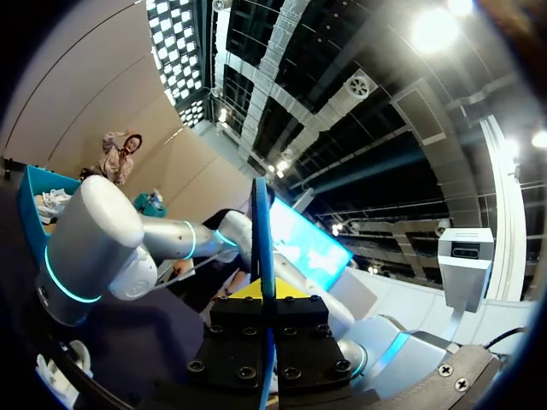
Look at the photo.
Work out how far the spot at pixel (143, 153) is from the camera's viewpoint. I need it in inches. 79.6 inches
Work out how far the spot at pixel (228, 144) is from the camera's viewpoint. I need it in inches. 288.3 inches
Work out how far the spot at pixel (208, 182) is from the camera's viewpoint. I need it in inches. 88.3 inches
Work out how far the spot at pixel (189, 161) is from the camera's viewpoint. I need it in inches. 89.1 inches
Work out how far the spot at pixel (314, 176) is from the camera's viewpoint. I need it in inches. 243.7 inches
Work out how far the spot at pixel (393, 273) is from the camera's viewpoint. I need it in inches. 225.1 inches
